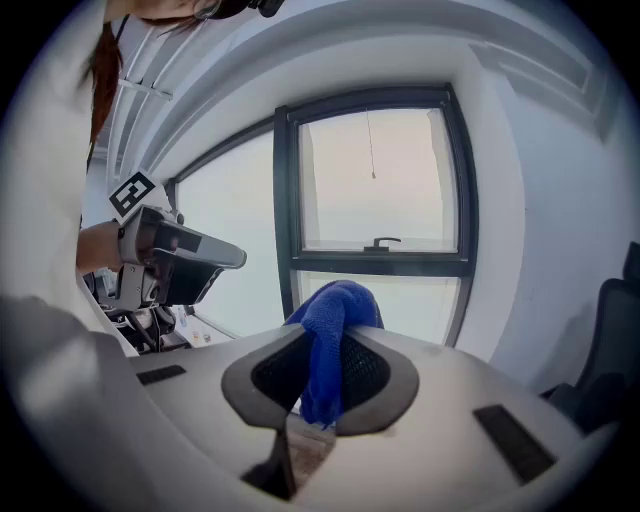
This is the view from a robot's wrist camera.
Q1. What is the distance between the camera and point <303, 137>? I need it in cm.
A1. 74.9

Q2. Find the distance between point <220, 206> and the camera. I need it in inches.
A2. 41.4

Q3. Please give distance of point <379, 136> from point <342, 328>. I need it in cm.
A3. 86.8

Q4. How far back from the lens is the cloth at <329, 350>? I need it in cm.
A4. 8.1

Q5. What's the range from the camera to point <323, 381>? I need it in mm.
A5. 80

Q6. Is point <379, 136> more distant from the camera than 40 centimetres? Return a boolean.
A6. True

